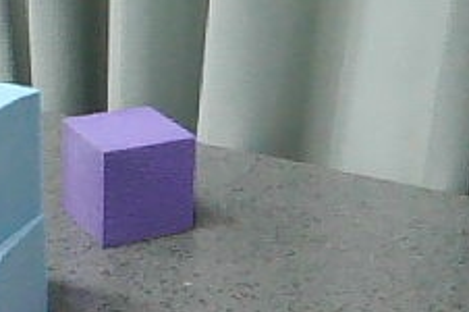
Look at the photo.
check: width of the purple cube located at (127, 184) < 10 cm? Yes.
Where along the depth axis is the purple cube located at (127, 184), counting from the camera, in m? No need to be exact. 0.57 m or so.
